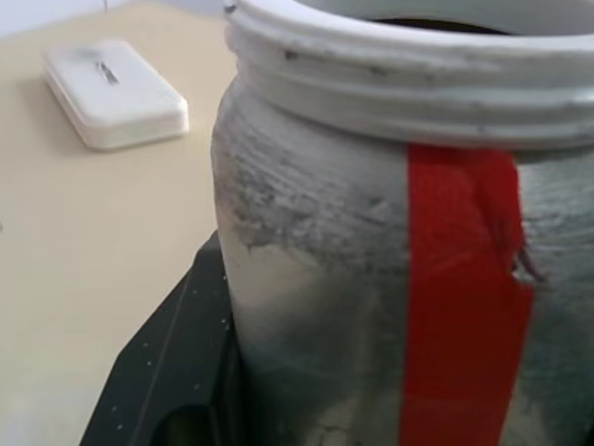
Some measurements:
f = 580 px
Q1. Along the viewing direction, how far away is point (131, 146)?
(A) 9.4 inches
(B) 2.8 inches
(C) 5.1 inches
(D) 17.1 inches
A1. (D) 17.1 inches

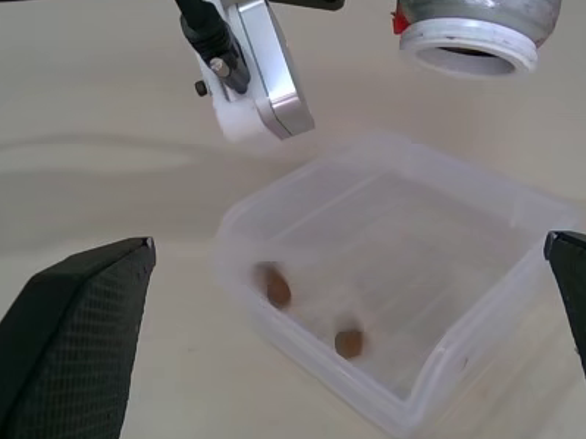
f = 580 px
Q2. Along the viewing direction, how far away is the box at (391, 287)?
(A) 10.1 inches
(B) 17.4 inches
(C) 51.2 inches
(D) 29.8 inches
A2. (A) 10.1 inches

